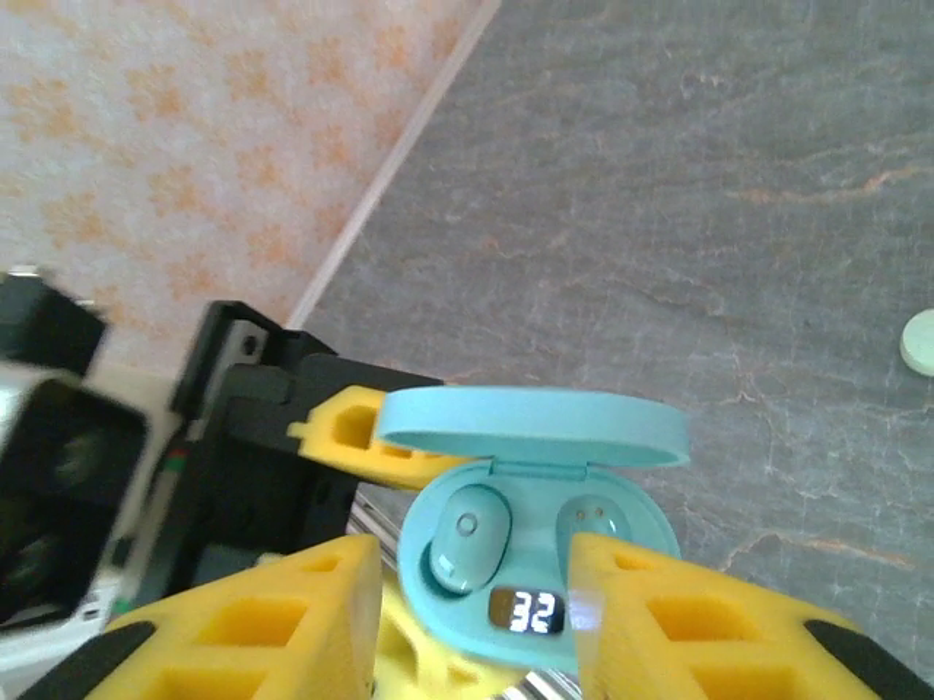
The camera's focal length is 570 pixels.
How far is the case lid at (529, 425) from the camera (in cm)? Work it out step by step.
Actual size ≈ 5.4 cm
Endpoints: (380, 418), (686, 433)
Size in the image = √((686 − 380)² + (433 − 418)²) = 306 px
Distance = focal length × actual size / size in the image = 570 × 5.4 / 306 = 10.1 cm
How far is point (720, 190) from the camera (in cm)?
46.4
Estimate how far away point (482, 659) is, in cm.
11.6
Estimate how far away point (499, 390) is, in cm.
9.3
